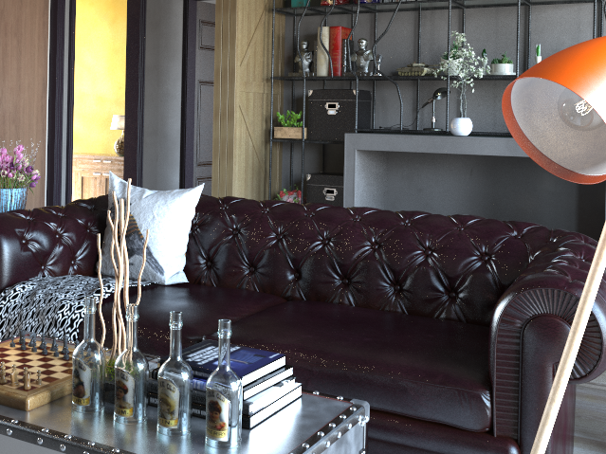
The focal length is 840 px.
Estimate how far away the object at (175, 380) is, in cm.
202.7
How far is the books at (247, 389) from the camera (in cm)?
224.7
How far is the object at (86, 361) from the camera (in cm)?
216.7
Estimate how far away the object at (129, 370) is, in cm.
209.6
